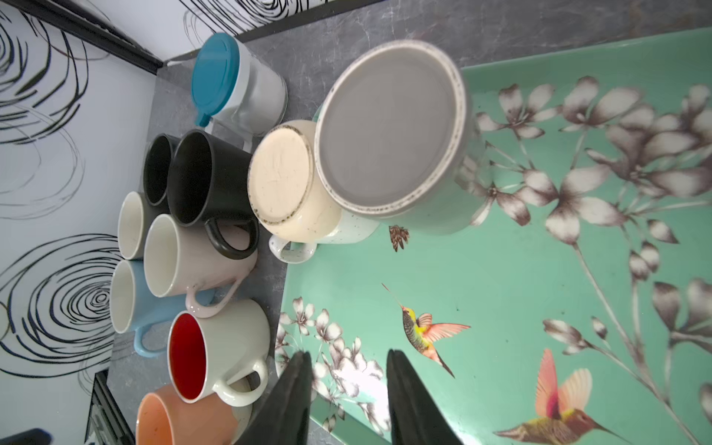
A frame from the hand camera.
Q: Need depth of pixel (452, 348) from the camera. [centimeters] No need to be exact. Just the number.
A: 19
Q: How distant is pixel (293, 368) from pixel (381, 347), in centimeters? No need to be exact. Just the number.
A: 16
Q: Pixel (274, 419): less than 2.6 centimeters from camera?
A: No.
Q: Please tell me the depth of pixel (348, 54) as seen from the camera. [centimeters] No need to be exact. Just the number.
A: 28
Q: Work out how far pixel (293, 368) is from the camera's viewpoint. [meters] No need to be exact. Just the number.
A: 0.08
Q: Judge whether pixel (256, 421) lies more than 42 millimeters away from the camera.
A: Yes.
